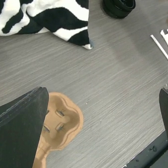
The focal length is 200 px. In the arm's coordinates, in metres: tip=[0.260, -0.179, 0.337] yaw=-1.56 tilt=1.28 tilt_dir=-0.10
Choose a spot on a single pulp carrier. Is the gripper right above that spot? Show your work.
Single pulp carrier: pixel (55, 131)
Where the gripper would land: (55, 127)
Offset right in the picture: about 0.001 m
Offset up in the picture: about -0.009 m
Picture right, in the arm's axes = (cos(yaw), sin(yaw)) = (cos(-1.56), sin(-1.56)) = (0.011, -1.000)
Picture up, in the arm's axes = (-sin(yaw), cos(yaw)) = (1.000, 0.011)
Move = offset right * picture right + offset up * picture up = 0.001 * (0.011, -1.000) + (-0.009) * (1.000, 0.011) = (-0.009, -0.001) m
Target = tip + move = (0.260, -0.179) + (-0.009, -0.001) = (0.251, -0.180) m
Distance to move = sqrt((-0.009)^2 + (-0.001)^2) = 0.009 m
Lined up (within 0.02 m)? 0.009 < 0.02, so yes
